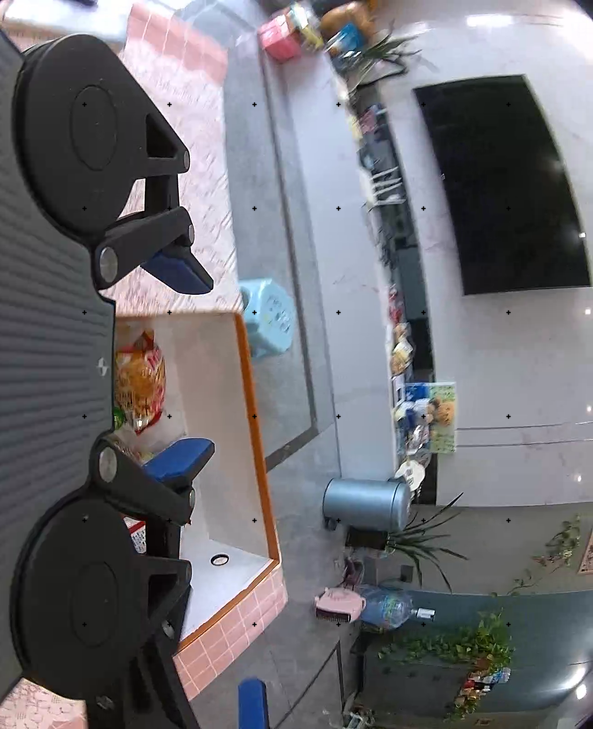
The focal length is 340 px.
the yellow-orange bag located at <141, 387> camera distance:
30 cm.
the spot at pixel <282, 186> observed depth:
144 cm.
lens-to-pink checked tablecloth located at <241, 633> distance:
45 cm.
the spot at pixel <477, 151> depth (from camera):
124 cm.
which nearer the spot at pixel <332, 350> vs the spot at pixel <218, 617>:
The spot at pixel <218, 617>.
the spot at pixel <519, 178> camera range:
116 cm.
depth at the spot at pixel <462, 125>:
124 cm.
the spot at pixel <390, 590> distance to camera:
196 cm.
